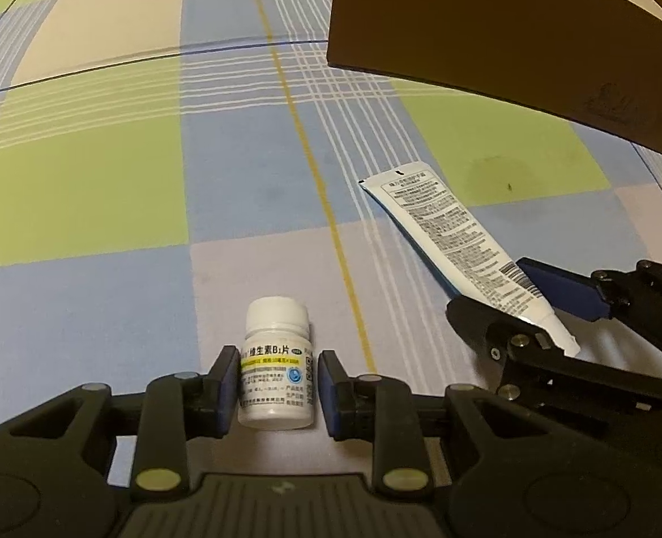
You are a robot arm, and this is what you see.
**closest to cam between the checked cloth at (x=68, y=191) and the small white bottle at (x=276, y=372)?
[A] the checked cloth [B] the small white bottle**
[B] the small white bottle

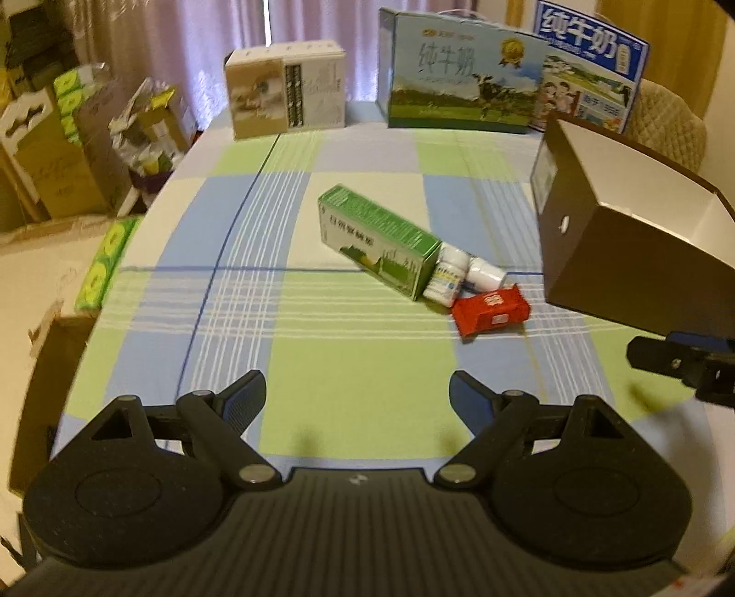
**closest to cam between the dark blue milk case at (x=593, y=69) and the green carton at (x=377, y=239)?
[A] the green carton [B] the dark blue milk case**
[A] the green carton

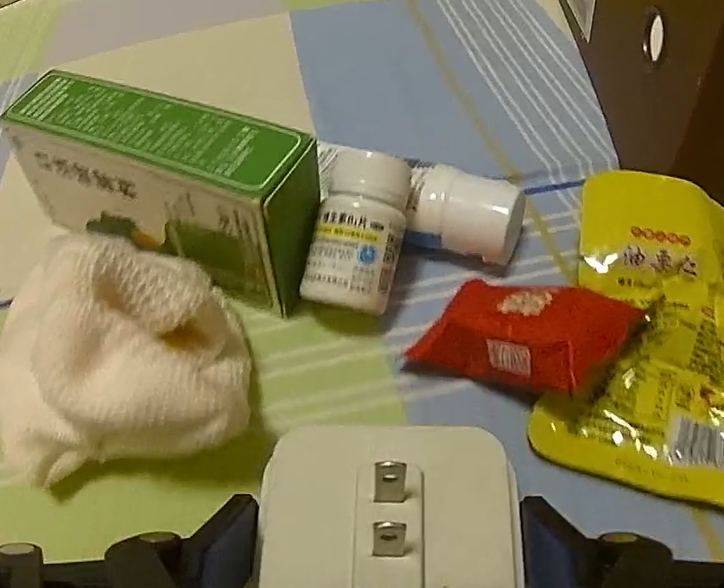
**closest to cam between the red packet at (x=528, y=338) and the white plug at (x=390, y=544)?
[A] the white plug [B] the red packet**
[A] the white plug

